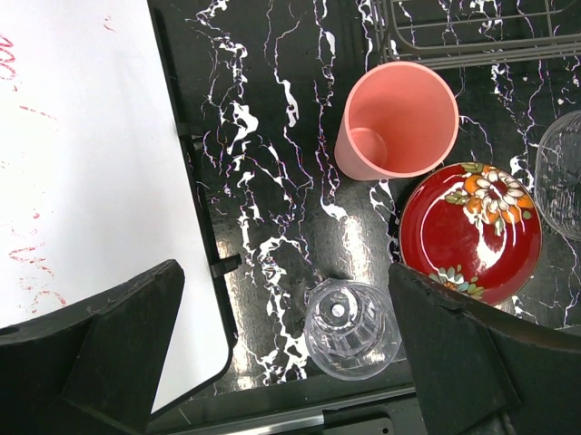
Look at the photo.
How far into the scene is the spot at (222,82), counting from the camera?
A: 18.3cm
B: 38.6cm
B

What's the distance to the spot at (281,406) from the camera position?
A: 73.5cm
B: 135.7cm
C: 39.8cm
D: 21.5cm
C

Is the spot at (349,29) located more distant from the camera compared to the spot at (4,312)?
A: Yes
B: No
A

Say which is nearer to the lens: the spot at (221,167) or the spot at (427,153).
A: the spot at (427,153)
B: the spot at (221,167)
A

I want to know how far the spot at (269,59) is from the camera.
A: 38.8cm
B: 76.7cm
A

